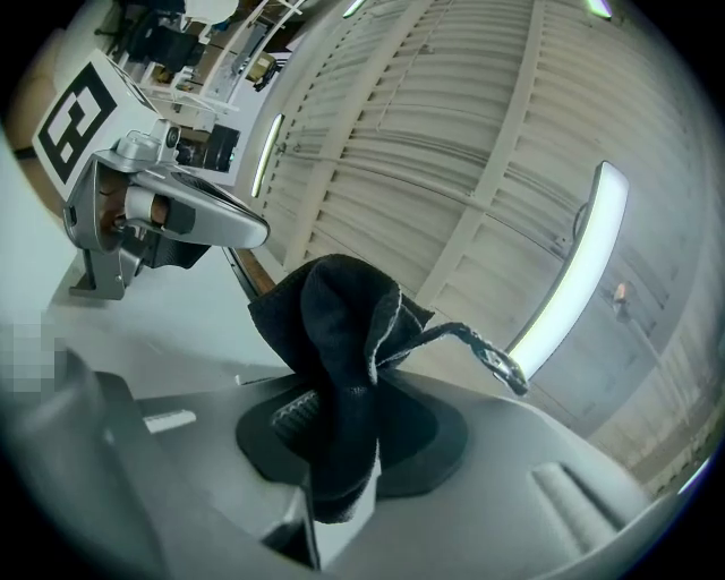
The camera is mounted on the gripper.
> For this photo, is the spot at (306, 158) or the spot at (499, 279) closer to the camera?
the spot at (499, 279)
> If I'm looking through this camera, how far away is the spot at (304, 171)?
5.6 ft
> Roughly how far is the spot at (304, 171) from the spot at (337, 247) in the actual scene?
3.6 ft
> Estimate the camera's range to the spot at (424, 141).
3.1 ft
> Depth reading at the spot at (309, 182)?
4.7 ft
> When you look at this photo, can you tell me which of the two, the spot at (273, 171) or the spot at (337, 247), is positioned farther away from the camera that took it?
the spot at (273, 171)
